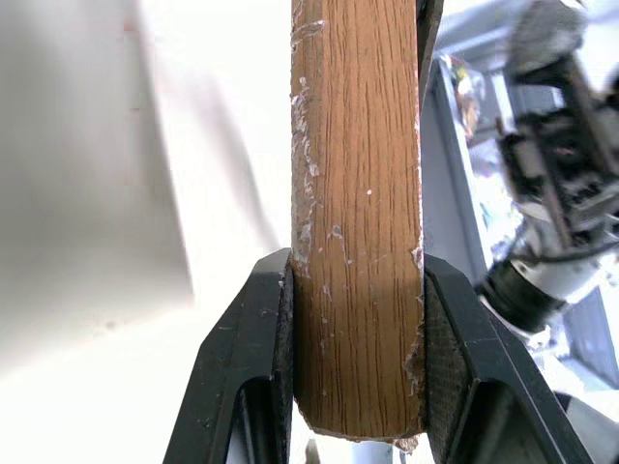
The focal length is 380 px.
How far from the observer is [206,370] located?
0.198 feet

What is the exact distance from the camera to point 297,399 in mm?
78

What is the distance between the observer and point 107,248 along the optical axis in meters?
0.14

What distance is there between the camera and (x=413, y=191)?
0.08 m

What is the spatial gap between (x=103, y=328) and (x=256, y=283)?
3.31 inches

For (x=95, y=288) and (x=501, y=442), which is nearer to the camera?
(x=501, y=442)

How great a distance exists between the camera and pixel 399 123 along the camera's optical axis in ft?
0.26

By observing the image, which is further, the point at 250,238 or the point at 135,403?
the point at 250,238

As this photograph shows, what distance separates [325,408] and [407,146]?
5.6 centimetres

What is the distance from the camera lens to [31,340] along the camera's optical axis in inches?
4.12

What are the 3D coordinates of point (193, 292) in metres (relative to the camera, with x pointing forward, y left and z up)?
(0.184, 0.056, -0.028)

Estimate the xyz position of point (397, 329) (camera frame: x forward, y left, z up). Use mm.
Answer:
(74, -17, -19)

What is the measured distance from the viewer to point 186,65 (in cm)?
21.7

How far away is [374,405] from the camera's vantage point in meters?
0.07

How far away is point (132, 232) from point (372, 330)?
0.380 ft

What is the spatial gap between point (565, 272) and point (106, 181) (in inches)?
11.71

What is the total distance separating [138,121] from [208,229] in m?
0.07

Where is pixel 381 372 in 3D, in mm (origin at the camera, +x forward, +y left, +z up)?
(74, -14, -27)

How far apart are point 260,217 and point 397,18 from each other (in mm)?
212

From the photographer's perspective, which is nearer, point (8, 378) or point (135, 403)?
point (8, 378)

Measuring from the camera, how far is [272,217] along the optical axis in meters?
0.31

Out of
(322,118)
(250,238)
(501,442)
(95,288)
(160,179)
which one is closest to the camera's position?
(501,442)

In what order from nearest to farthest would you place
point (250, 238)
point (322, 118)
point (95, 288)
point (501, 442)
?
point (501, 442), point (322, 118), point (95, 288), point (250, 238)
